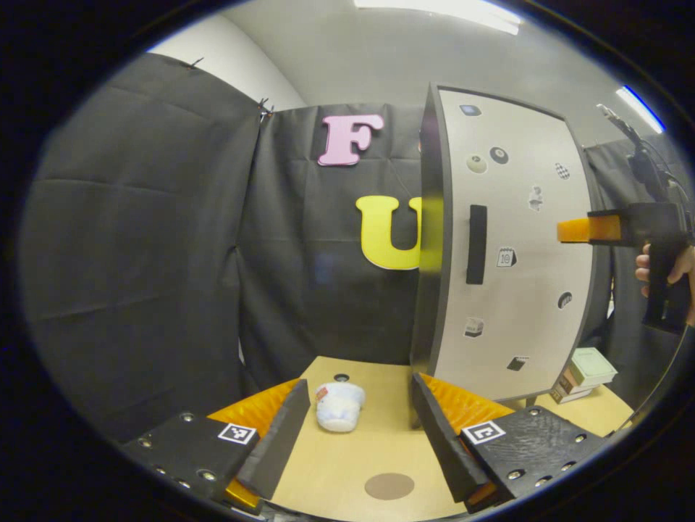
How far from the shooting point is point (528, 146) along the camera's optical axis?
1.062 ft

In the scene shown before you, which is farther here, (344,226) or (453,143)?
(344,226)

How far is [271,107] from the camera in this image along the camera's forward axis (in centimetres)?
111.0

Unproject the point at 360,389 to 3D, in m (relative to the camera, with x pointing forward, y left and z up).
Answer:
(0.550, -0.032, -0.404)

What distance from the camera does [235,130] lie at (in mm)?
889

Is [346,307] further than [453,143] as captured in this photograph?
Yes

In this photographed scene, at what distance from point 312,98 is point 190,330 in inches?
128.37

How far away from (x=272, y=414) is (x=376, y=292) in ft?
2.595

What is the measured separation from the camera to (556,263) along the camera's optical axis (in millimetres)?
326

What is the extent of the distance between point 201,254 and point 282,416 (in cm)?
85.8

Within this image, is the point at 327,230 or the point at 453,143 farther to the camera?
the point at 327,230

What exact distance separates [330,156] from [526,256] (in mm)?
914

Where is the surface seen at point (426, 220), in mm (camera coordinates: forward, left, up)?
(610, -218, 128)

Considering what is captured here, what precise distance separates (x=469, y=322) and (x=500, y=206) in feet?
0.841

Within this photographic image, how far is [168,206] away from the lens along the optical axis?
2.077 feet

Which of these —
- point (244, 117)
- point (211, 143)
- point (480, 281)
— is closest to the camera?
point (480, 281)

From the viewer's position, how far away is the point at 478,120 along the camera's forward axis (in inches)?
13.71

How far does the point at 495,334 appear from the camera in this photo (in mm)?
368

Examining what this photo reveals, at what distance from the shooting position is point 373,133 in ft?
3.093

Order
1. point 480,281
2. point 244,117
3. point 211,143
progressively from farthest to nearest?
point 244,117
point 211,143
point 480,281

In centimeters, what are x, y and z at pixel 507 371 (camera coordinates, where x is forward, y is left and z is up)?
(36.0, -34.6, -27.4)

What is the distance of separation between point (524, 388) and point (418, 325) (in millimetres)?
370

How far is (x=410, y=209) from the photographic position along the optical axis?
86.7cm
